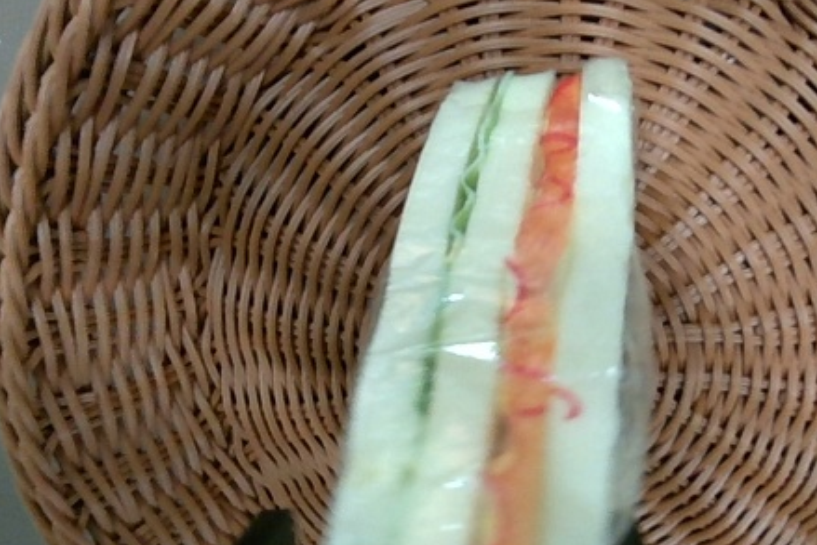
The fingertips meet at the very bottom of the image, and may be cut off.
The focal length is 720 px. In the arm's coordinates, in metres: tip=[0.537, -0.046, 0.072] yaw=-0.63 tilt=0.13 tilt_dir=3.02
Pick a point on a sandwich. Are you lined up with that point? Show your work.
Sandwich: at (499, 408)
Where the gripper would land: (450, 538)
Error right in the picture ~ 0.014 m
Error up in the picture ~ 0.040 m
Picture right, in the arm's axes = (cos(yaw), sin(yaw)) = (cos(-0.63), sin(-0.63)) = (0.808, -0.589)
Picture up, in the arm's axes = (-sin(yaw), cos(yaw)) = (0.589, 0.808)
Move = error right * picture right + error up * picture up = 0.014 * (0.808, -0.589) + 0.040 * (0.589, 0.808) = (0.035, 0.024) m
Goal = tip + move = (0.537, -0.046) + (0.035, 0.024) = (0.572, -0.022) m
Distance to move = sqrt(0.035**2 + 0.024**2) = 0.042 m
Lined up (within 0.02 m)? 0.042 >= 0.02, so no
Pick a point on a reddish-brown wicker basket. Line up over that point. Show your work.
Reddish-brown wicker basket: at (146, 261)
Where the gripper would land: (450, 538)
Error right in the picture ~ -0.097 m
Error up in the picture ~ 0.054 m
Picture right, in the arm's axes = (cos(yaw), sin(yaw)) = (cos(-0.63), sin(-0.63)) = (0.808, -0.589)
Picture up, in the arm's axes = (-sin(yaw), cos(yaw)) = (0.589, 0.808)
Move = error right * picture right + error up * picture up = -0.097 * (0.808, -0.589) + 0.054 * (0.589, 0.808) = (-0.047, 0.101) m
Goal = tip + move = (0.537, -0.046) + (-0.047, 0.101) = (0.490, 0.055) m
Distance to move = sqrt((-0.047)**2 + 0.101**2) = 0.111 m
Lined up to begin with (within 0.02 m)? 0.111 >= 0.02, so no
